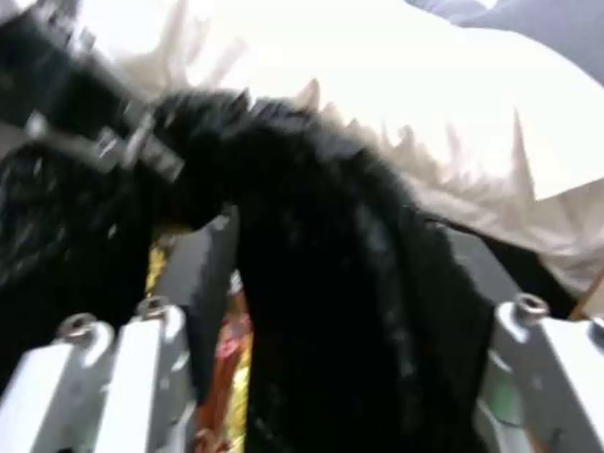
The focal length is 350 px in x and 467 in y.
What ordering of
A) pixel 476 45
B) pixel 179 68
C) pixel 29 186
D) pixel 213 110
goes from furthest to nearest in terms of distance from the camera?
pixel 476 45 → pixel 179 68 → pixel 213 110 → pixel 29 186

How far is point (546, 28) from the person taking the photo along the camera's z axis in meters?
0.857

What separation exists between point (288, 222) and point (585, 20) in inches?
38.95

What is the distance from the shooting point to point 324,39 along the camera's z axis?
596mm

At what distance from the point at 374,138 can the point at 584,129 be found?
1.176ft

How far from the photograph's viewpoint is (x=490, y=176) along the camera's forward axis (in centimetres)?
66.9

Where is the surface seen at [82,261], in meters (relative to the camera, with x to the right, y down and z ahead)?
(-0.128, 0.015, 0.201)

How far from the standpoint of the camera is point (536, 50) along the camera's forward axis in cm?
71.8

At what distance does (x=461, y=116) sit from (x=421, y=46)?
14.0 centimetres

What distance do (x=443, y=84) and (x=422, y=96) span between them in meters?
0.052

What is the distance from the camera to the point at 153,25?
1.566ft

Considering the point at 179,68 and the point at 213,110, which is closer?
the point at 213,110

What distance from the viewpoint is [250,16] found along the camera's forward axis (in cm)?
53.9

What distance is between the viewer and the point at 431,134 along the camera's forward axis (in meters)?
0.637

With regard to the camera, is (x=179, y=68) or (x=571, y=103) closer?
(x=179, y=68)

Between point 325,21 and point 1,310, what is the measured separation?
584mm

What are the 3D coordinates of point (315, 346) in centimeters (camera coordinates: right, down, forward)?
(1.0, 6.5, 25.6)

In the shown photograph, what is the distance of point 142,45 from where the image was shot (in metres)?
0.472

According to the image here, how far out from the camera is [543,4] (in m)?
0.915

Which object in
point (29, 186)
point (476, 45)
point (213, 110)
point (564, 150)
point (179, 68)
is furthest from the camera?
point (476, 45)

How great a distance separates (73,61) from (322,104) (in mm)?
442

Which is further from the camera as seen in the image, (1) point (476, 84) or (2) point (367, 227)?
(1) point (476, 84)

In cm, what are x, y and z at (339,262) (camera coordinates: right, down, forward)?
(2.5, 1.8, 23.6)
